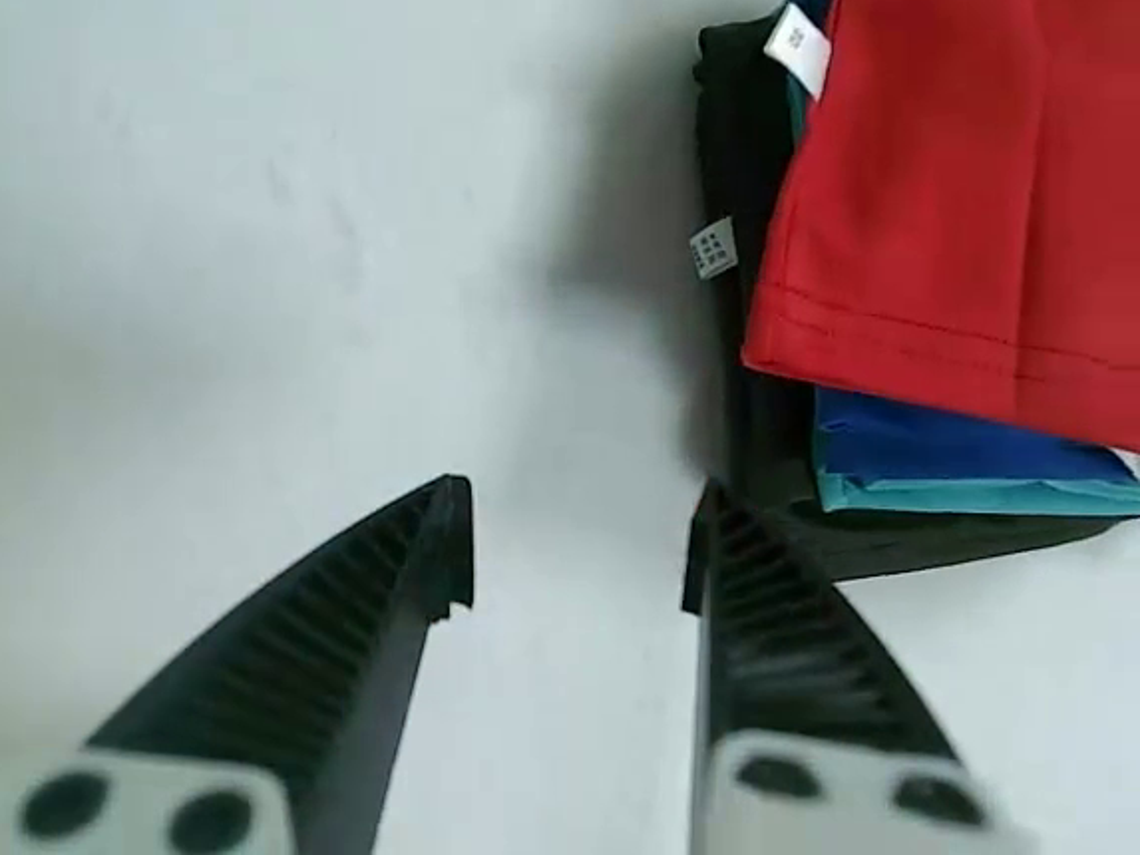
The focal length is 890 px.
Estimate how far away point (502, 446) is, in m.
0.266
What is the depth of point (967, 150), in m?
0.208
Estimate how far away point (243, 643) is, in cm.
9.6
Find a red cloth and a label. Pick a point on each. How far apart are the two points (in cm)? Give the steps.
Red cloth: pixel (951, 263), depth ≈ 20.3 cm
Label: pixel (796, 44), depth ≈ 21.0 cm
Difference across the image ≈ 6.2 cm
Depth difference = 21.0 − 20.3 = 0.7 cm
Straight-line distance = √(difference across the image² + depth difference²) = √(6.2² + 0.7²) = 6.2 cm
